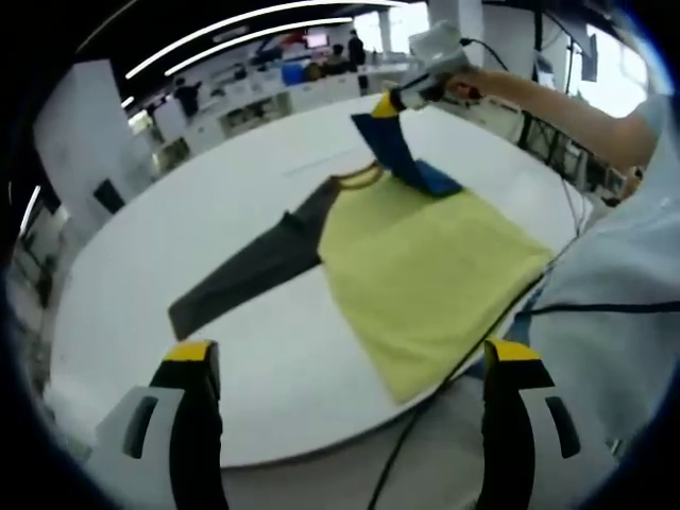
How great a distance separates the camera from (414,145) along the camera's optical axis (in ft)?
1.963

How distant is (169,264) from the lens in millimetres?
412

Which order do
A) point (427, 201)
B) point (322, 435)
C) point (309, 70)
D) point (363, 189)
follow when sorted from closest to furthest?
point (322, 435) < point (427, 201) < point (363, 189) < point (309, 70)

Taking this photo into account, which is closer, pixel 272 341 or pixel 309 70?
pixel 272 341

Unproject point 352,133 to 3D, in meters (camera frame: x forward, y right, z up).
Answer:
(0.699, 0.009, 0.393)

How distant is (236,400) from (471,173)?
655 mm

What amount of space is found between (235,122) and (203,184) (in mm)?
4204

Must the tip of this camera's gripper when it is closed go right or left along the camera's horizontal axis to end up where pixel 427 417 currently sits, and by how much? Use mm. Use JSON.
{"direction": "right", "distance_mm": 94}

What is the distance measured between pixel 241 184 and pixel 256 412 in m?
0.568

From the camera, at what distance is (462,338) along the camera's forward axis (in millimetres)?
251

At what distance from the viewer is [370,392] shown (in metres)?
0.230

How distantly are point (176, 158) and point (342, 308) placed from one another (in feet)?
11.384

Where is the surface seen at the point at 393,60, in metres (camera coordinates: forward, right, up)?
(3.060, 0.827, 3.530)

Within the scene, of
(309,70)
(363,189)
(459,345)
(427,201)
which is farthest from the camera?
(309,70)

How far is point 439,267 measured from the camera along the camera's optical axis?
327 mm

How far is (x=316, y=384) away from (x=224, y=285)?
0.776ft

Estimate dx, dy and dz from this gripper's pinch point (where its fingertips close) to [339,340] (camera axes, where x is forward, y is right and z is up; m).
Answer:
(0.154, -0.010, -0.069)

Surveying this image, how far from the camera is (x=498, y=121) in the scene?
8.646 ft

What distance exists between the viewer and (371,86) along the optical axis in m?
3.103

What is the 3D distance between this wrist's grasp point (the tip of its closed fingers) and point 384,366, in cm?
16.1

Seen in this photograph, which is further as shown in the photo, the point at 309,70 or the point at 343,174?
the point at 309,70

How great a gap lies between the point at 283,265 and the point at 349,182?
0.799 ft

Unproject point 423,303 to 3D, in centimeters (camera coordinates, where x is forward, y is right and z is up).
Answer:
(29.4, 10.2, -7.5)

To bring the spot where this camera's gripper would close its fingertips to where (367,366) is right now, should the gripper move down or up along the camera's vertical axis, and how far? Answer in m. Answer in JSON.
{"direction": "down", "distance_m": 0.094}

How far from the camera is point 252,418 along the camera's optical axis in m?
0.213

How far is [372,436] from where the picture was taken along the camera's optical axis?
193mm

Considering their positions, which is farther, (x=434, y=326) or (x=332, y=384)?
(x=434, y=326)
